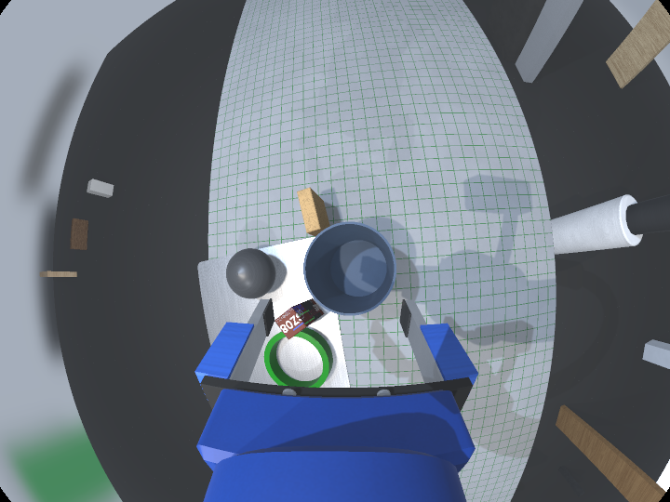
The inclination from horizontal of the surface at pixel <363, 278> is 0°.
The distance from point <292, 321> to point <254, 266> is 8.4 centimeters.
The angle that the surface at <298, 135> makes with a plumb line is 90°.
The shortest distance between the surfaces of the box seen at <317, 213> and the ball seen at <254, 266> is 6.6 centimeters.
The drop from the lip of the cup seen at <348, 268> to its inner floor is 8.5 centimeters.
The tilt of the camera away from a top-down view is 12°.
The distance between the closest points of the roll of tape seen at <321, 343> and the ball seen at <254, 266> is 5.3 centimeters.
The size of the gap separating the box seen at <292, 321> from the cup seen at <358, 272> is 2.8 centimeters.
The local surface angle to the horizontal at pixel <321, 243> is 86°.
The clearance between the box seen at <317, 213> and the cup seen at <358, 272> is 1.0 centimeters.
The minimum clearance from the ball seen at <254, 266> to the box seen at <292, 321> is 4.1 centimeters.
